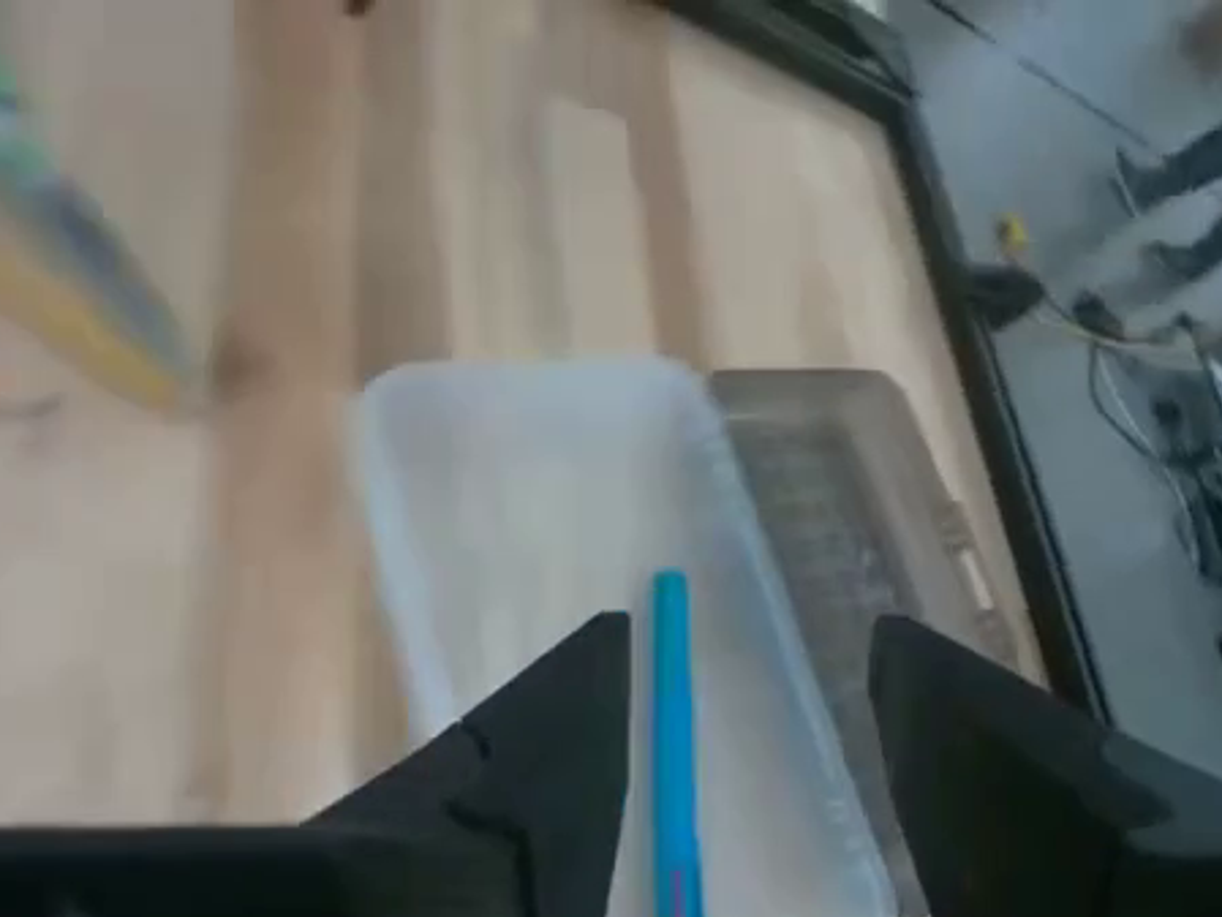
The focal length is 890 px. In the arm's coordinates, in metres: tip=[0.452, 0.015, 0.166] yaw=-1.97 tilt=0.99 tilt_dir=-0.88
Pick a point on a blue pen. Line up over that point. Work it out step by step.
Blue pen: pixel (673, 657)
Going straight down, the gripper lands at: (334, 811)
Error right in the image ≈ 0.102 m
Error up in the image ≈ 0.058 m
Image right, in the arm's axes = (cos(yaw), sin(yaw)) = (cos(-1.97), sin(-1.97)) = (-0.389, -0.921)
Image up, in the arm's axes = (-sin(yaw), cos(yaw)) = (0.921, -0.389)
Move = error right × image right + error up × image up = 0.102 × (-0.389, -0.921) + 0.058 × (0.921, -0.389) = (0.014, -0.117) m
New position = tip + move = (0.452, 0.015) + (0.014, -0.117) = (0.466, -0.102) m
Length of the move = √(0.014² + (-0.117)²) = 0.118 m
Lined up already (within 0.02 m)? 0.118 ≥ 0.02, so no
